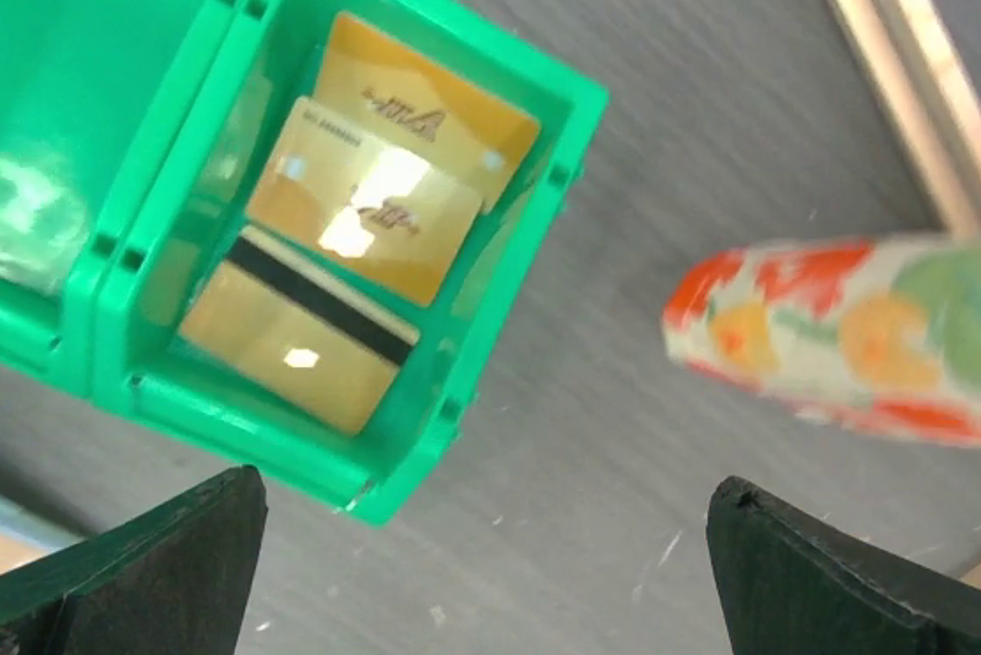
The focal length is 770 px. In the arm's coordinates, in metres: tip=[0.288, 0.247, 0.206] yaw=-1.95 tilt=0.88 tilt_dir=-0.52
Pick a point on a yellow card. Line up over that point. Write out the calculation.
Yellow card: pixel (279, 320)
Spot straight below the gripper: (429, 453)
Error right in the image: about -0.056 m
Error up in the image: about 0.052 m
Image right, in the arm's axes = (cos(yaw), sin(yaw)) = (cos(-1.95), sin(-1.95)) = (-0.370, -0.929)
Image up, in the arm's axes = (-sin(yaw), cos(yaw)) = (0.929, -0.370)
Move = error right * image right + error up * image up = -0.056 * (-0.370, -0.929) + 0.052 * (0.929, -0.370) = (0.069, 0.033) m
New position = tip + move = (0.288, 0.247) + (0.069, 0.033) = (0.357, 0.280) m
Length of the move = sqrt(0.069^2 + 0.033^2) = 0.076 m
Lined up before moving (within 0.02 m)? 0.076 >= 0.02, so no
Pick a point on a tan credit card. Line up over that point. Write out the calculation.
Tan credit card: pixel (383, 83)
Spot straight below the gripper: (429, 453)
Error right in the image: about -0.014 m
Error up in the image: about 0.141 m
Image right, in the arm's axes = (cos(yaw), sin(yaw)) = (cos(-1.95), sin(-1.95)) = (-0.370, -0.929)
Image up, in the arm's axes = (-sin(yaw), cos(yaw)) = (0.929, -0.370)
Move = error right * image right + error up * image up = -0.014 * (-0.370, -0.929) + 0.141 * (0.929, -0.370) = (0.136, -0.039) m
New position = tip + move = (0.288, 0.247) + (0.136, -0.039) = (0.424, 0.208) m
Length of the move = sqrt(0.136^2 + (-0.039)^2) = 0.141 m
Lined up before moving (within 0.02 m)? 0.141 >= 0.02, so no
